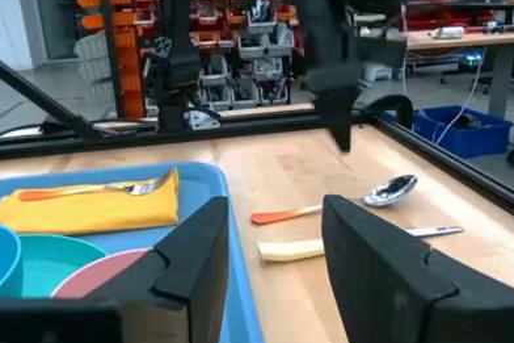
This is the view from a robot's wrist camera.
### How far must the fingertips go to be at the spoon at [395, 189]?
0.428 m

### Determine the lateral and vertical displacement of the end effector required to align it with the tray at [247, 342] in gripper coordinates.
left 0.001 m; down 0.182 m

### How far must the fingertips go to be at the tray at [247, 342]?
0.223 m

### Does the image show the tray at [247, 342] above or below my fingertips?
below

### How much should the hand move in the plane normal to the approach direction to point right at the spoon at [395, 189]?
right 0.179 m; down 0.176 m

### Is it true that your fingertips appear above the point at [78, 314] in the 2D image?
yes

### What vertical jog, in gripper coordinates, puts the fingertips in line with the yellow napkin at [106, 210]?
down 0.209 m

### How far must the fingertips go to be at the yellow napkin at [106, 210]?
0.442 m

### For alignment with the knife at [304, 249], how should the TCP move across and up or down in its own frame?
right 0.060 m; down 0.193 m

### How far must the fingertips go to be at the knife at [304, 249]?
0.326 m

